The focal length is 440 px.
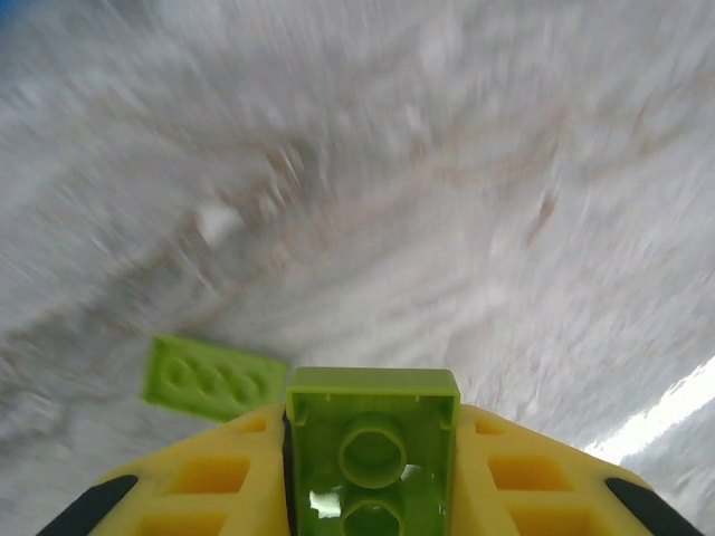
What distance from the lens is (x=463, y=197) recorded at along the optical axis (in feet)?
0.63

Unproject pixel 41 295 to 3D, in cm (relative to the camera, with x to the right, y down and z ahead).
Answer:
(-16.8, 1.4, 22.6)

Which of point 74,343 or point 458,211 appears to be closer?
point 458,211

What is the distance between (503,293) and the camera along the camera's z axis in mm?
186

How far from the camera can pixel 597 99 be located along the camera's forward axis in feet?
0.61

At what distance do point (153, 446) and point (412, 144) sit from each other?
18.8 cm

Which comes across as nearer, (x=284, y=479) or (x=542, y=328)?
(x=284, y=479)

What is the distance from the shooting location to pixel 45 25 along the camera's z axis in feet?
0.79

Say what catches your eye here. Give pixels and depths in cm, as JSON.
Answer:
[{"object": "freshly lifted green brick", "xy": [371, 448], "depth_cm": 7.7}]

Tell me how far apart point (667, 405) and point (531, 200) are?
98 mm

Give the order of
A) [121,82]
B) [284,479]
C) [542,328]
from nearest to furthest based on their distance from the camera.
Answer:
[284,479], [542,328], [121,82]

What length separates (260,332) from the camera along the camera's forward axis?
0.20 meters

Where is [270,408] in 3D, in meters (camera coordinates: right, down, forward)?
(-0.019, 0.028, 0.089)

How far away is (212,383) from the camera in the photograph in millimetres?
194

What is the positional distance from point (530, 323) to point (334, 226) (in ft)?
0.31

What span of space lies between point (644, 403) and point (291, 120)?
0.642ft

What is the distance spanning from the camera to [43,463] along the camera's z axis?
8.60 inches

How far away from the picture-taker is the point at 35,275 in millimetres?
228
